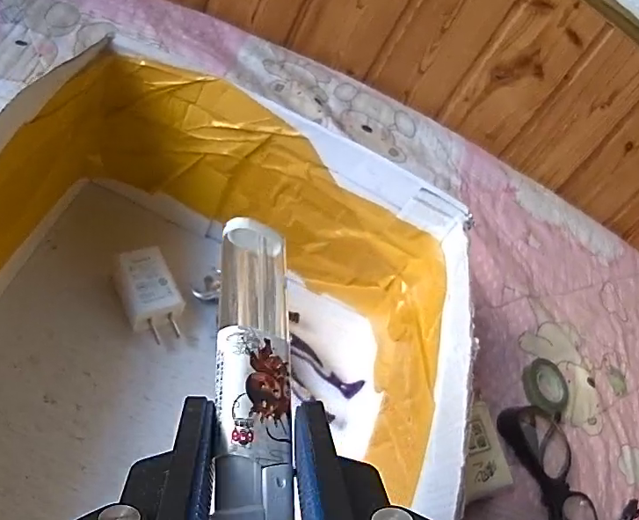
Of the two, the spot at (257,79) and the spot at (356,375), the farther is the spot at (257,79).
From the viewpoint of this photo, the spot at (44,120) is 24.0 centimetres away.
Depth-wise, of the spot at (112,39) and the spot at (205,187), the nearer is the spot at (112,39).
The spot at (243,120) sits 28.3 centimetres from the camera.
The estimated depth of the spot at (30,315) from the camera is 27.2 centimetres.
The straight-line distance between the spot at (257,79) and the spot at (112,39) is 24.0 centimetres.
